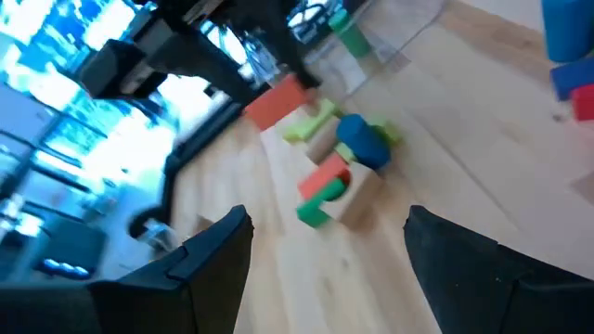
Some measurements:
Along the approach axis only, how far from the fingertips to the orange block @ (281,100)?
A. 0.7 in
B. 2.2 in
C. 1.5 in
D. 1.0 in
B. 2.2 in
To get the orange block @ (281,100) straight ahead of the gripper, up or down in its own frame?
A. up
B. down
A. up
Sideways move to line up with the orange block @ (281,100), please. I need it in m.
0.019 m to the left.
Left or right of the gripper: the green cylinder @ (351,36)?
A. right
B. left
A. right
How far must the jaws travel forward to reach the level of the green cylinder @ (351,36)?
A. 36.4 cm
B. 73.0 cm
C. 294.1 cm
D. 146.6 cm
A. 36.4 cm
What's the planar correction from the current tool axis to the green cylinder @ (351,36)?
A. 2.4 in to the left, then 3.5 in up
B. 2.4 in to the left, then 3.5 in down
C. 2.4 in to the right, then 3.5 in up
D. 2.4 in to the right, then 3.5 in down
C. 2.4 in to the right, then 3.5 in up
